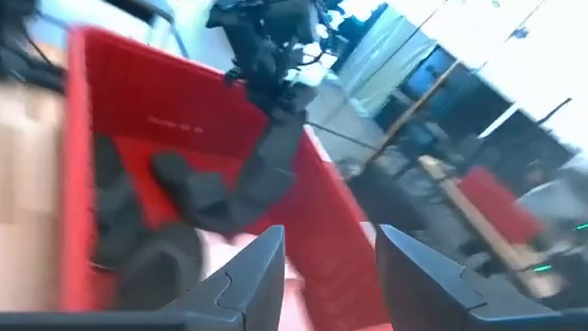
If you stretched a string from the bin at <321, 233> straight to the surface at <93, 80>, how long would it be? 478 mm
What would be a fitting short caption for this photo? Gripper above a red bin
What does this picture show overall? A blurry, tilted view past dark gripper fingers shows a red container with dark objects inside, with a cluttered room beyond.
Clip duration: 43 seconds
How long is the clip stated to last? 43 seconds
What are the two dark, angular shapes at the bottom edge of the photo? They are the fingers of the gripper that the camera is mounted on.
